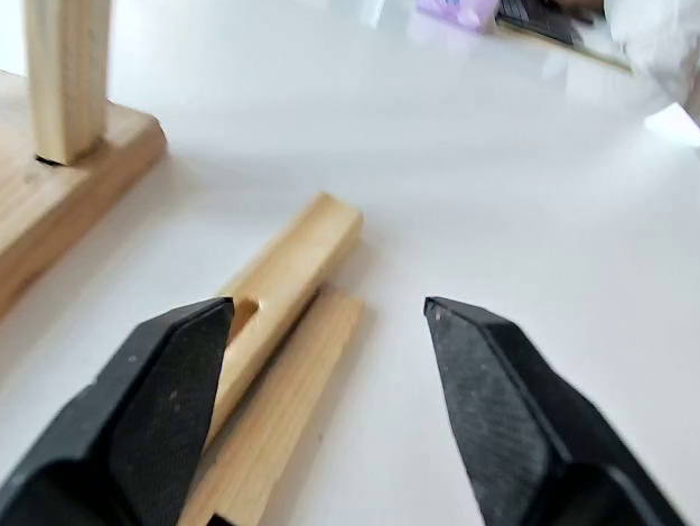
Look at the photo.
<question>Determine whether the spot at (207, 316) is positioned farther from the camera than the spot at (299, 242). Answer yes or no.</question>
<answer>No.</answer>
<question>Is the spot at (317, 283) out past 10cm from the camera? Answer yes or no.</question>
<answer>Yes.</answer>
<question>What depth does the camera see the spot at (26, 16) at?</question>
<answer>The spot at (26, 16) sits 12.9cm from the camera.</answer>
